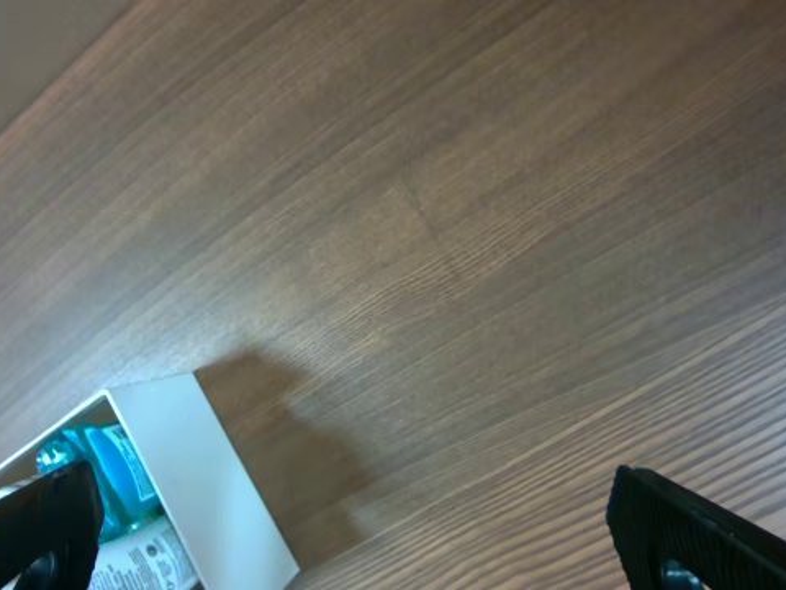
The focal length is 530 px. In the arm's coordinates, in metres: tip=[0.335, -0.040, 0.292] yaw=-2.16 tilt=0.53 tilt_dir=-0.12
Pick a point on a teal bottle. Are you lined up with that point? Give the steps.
Teal bottle: pixel (95, 443)
Where the gripper would land: (475, 357)
Gap right in the image ≈ -0.238 m
Gap up in the image ≈ -0.056 m
Image right, in the arm's axes = (cos(yaw), sin(yaw)) = (cos(-2.16), sin(-2.16)) = (-0.556, -0.831)
Image up, in the arm's axes = (-sin(yaw), cos(yaw)) = (0.831, -0.556)
Move = gap right × image right + gap up × image up = -0.238 × (-0.556, -0.831) + (-0.056) × (0.831, -0.556) = (0.086, 0.229) m
Target = tip + move = (0.335, -0.040) + (0.086, 0.229) = (0.421, 0.189) m
Length of the move = √(0.086² + 0.229²) = 0.245 m
Lined up (within 0.02 m)? 0.245 ≥ 0.02, so no
